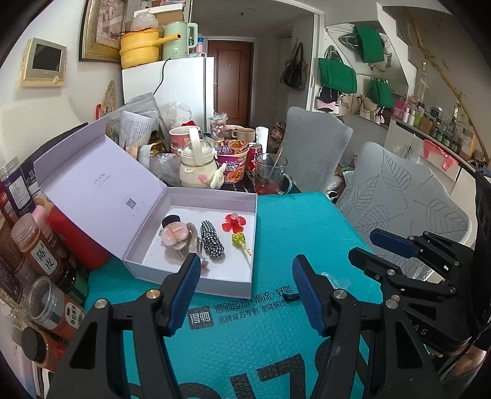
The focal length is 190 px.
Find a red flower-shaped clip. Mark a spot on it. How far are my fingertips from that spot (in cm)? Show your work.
Where the fingertips would meet: at (244, 256), depth ≈ 13.1 cm
Red flower-shaped clip: at (234, 223), depth ≈ 40.1 cm
Ahead = object depth - fingertip depth = 40.1 - 13.1 = 27.0 cm
Right of the fingertips ≈ -2.2 cm
Down from the fingertips ≈ -0.1 cm
Total distance = √(ahead² + right² + down²) = √(27.0² + (-2.2)² + (-0.1)²) = 27.1 cm
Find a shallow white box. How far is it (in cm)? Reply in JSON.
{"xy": [106, 193], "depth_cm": 29.1}
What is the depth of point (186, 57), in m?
0.708
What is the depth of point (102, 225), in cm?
26.1
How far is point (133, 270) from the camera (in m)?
0.279
